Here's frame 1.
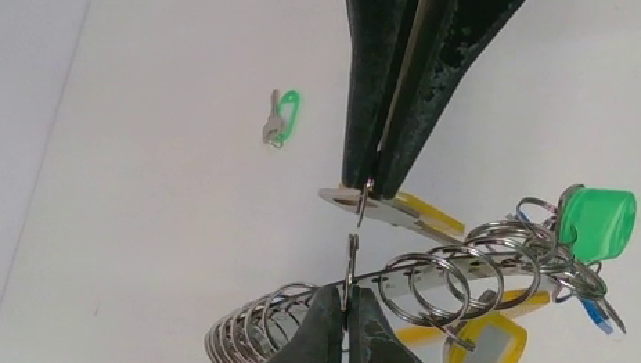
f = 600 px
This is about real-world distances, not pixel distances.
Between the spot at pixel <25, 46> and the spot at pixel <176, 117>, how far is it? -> Roughly 24.3 centimeters
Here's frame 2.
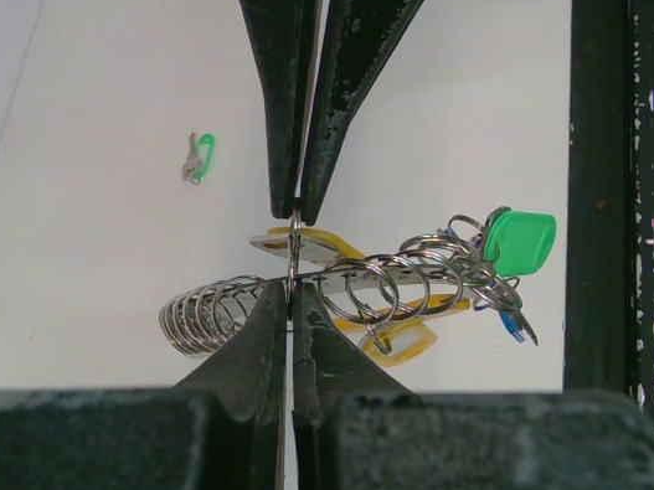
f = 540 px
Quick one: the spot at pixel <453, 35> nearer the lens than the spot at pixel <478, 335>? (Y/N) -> N
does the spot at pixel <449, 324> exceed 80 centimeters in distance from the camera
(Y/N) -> N
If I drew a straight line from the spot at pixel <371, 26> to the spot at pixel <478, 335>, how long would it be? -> Roughly 30.8 centimeters
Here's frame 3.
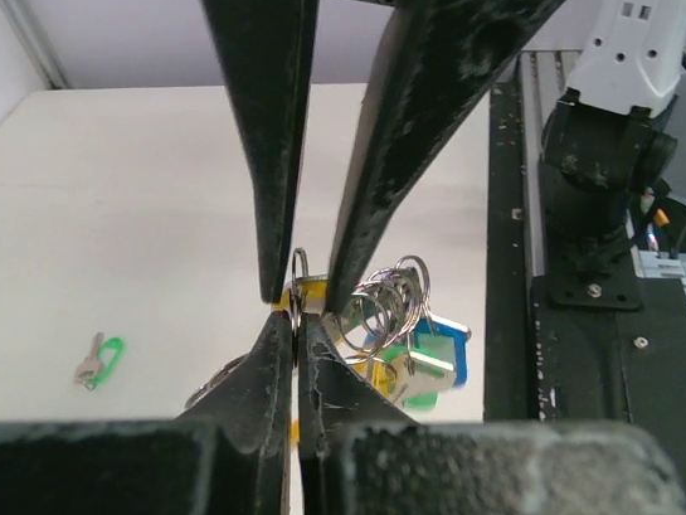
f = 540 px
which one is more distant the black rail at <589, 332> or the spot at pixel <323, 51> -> The spot at pixel <323, 51>
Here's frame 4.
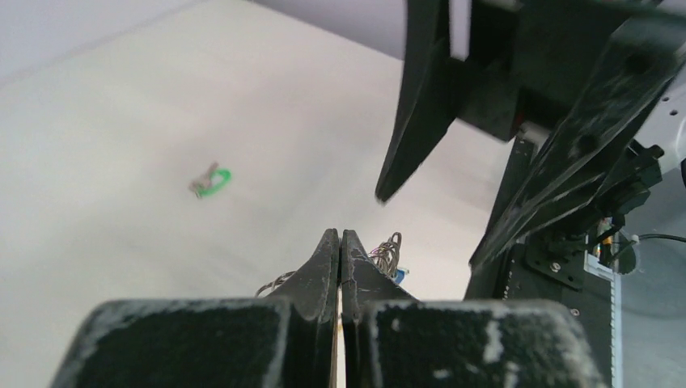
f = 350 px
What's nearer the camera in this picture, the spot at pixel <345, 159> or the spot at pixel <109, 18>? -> The spot at pixel <345, 159>
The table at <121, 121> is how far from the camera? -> Roughly 48.7 centimeters
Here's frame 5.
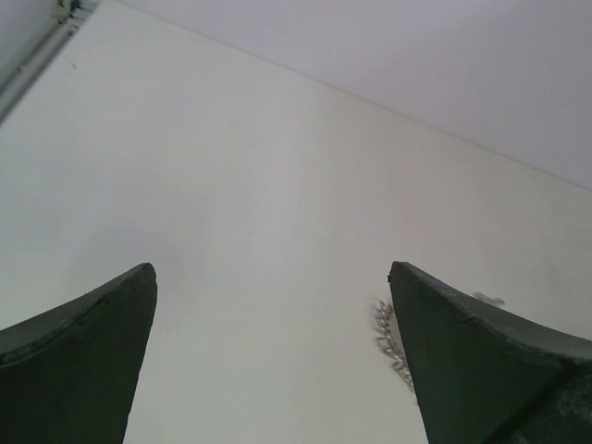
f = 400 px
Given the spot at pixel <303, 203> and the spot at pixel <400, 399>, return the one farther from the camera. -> The spot at pixel <303, 203>
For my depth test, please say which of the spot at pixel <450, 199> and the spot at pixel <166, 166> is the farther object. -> The spot at pixel <450, 199>
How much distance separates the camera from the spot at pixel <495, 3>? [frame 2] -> Roughly 43.8 centimeters
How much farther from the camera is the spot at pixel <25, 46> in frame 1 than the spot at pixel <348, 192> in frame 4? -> 27.3 centimeters
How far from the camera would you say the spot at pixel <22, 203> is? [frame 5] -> Roughly 38.6 centimeters
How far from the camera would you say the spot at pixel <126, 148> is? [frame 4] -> Roughly 45.8 centimeters
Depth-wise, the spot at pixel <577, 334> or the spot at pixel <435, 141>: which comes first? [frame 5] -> The spot at pixel <577, 334>
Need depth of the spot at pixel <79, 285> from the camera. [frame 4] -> Roughly 33.9 centimeters
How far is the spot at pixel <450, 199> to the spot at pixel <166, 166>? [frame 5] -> Roughly 44.9 centimeters
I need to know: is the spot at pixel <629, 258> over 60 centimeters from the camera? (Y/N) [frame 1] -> N
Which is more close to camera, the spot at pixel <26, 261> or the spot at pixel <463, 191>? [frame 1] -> The spot at pixel <463, 191>
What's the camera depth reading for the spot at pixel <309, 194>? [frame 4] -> Roughly 45.0 centimeters
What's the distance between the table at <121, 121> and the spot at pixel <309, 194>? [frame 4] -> Roughly 29.0 centimeters
